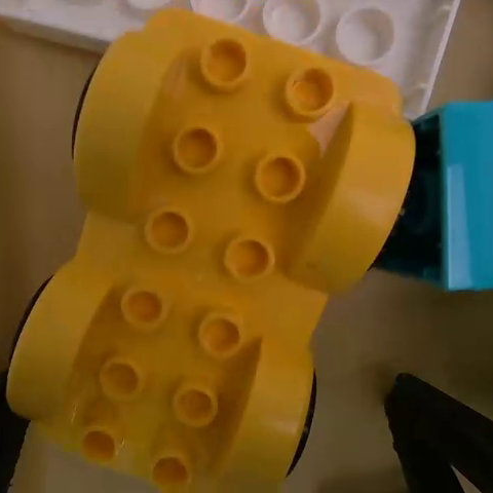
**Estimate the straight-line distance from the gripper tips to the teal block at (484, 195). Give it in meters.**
0.070

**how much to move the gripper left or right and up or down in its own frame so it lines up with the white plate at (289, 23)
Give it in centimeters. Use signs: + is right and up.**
1.8, 7.9

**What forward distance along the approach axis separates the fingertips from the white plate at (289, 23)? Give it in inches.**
1.2

